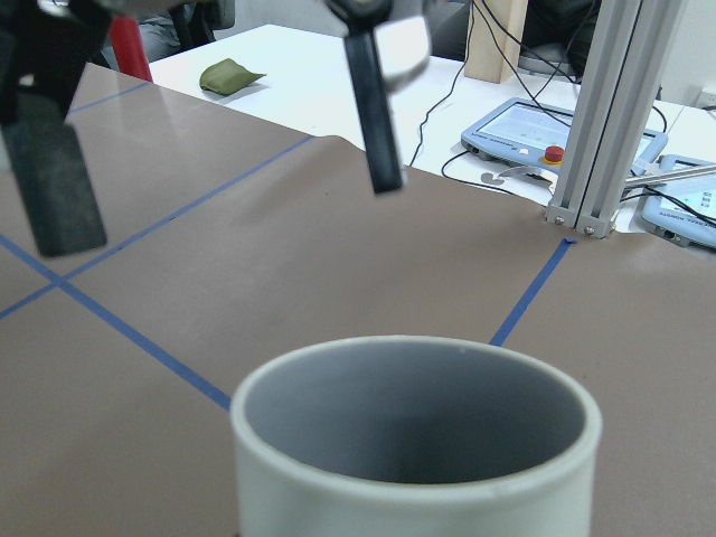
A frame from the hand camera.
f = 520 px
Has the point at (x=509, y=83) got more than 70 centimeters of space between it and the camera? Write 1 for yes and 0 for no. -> 1
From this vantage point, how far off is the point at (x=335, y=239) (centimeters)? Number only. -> 56.9
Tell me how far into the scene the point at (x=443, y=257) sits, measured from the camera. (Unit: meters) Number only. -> 0.539
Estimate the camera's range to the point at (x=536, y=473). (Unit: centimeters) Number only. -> 10.6
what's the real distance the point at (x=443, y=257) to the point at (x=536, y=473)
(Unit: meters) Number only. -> 0.439
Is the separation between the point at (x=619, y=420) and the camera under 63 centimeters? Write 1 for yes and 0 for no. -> 1
